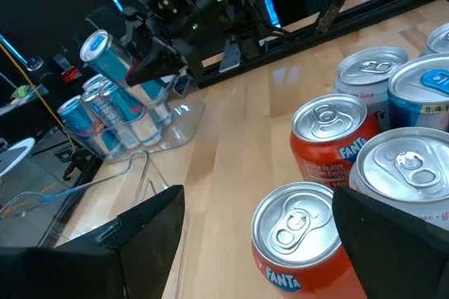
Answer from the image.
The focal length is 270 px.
A stop to keep the red can @ [334, 125] from being dragged toward the gripper should go on which side of the red can @ [334, 125], right or left, in the camera's view?
Left.
If this image were spun half a turn, would the gripper appear left of the red can @ [334, 125]?
No.
